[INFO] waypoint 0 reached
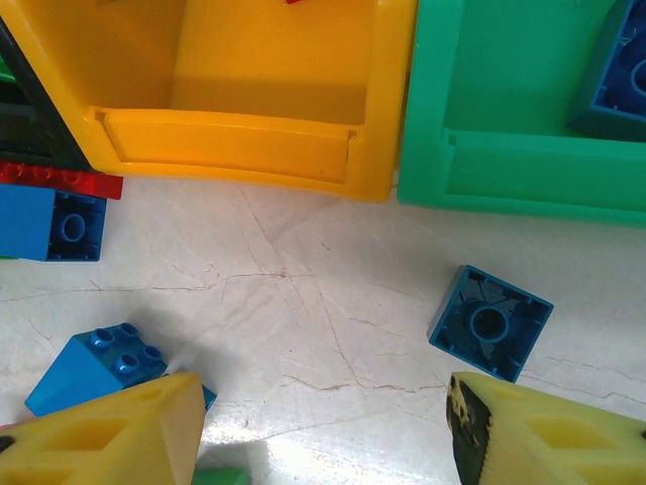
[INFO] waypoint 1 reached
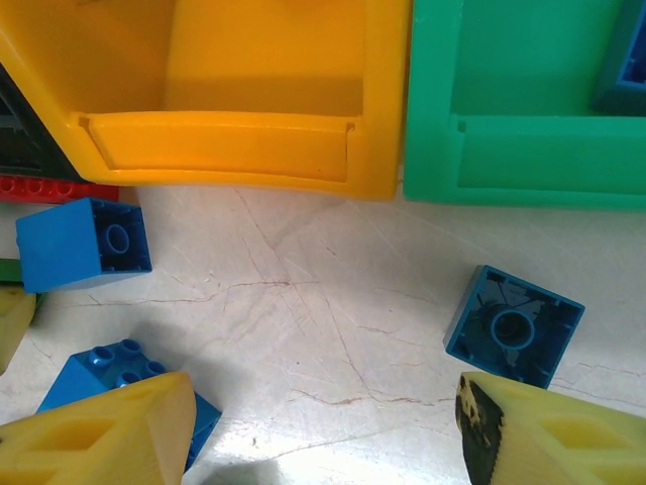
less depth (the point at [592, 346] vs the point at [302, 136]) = The point at [302, 136]
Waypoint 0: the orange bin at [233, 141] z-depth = 132mm
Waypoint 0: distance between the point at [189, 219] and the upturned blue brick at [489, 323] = 138mm
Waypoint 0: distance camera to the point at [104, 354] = 164mm
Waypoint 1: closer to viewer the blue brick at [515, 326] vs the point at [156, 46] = The blue brick at [515, 326]
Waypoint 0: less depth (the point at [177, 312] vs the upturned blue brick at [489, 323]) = The upturned blue brick at [489, 323]
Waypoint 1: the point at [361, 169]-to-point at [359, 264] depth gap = 44mm
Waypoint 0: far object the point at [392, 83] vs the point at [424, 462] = The point at [424, 462]
